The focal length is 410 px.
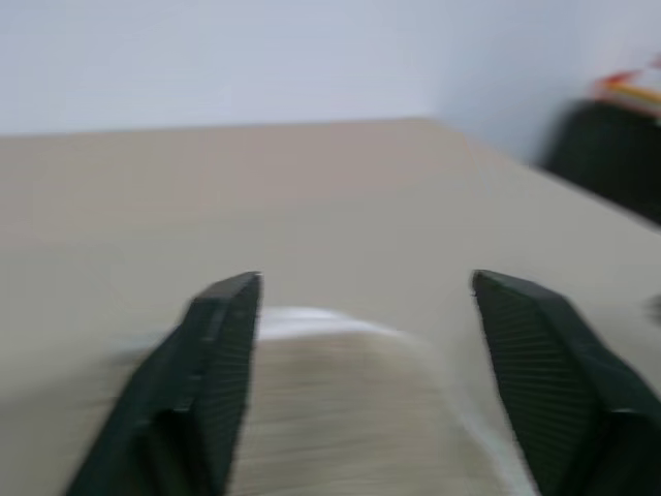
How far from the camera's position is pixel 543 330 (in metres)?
0.072

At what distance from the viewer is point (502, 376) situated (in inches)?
3.44

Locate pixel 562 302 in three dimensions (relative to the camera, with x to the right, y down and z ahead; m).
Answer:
(0.044, 0.010, 0.076)

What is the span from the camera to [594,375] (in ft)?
0.203

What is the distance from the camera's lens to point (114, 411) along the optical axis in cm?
6.0

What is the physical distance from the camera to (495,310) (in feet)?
0.301

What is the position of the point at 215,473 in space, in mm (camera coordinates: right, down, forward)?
(-19, 37, 67)

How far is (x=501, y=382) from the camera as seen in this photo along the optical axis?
88 mm

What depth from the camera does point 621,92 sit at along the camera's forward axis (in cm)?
81.9

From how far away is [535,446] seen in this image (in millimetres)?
73

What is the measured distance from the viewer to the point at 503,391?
0.087 m

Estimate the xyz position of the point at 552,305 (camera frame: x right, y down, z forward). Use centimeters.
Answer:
(4.1, 1.0, 7.5)
